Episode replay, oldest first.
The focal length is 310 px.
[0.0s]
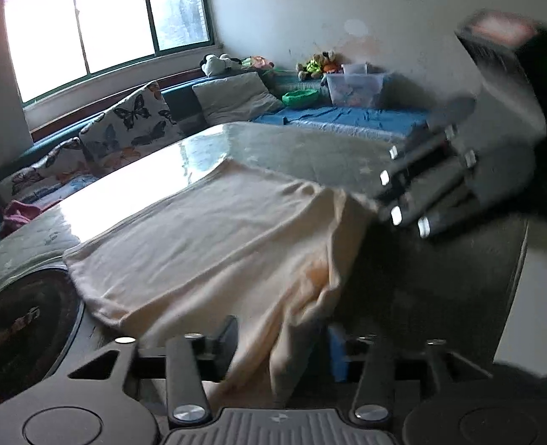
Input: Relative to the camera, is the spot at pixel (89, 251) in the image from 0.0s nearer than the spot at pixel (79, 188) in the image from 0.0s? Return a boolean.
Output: True
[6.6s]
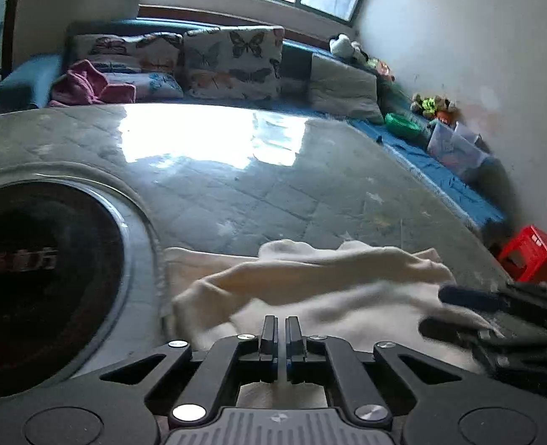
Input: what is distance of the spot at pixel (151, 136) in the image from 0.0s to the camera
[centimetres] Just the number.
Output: 179.6
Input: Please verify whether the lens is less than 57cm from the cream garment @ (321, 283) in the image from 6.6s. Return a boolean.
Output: True
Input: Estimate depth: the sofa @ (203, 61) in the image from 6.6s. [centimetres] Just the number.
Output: 154.4
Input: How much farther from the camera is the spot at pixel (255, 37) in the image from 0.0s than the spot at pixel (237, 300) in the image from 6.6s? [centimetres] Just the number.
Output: 232.5
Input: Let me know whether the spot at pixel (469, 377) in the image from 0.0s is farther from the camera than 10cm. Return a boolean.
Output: False
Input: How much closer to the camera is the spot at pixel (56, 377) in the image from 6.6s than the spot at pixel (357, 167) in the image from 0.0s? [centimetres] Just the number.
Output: 28.1
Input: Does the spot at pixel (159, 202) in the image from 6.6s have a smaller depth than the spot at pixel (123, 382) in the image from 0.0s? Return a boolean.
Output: False
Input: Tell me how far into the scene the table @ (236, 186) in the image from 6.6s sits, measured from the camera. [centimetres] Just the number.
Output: 33.8
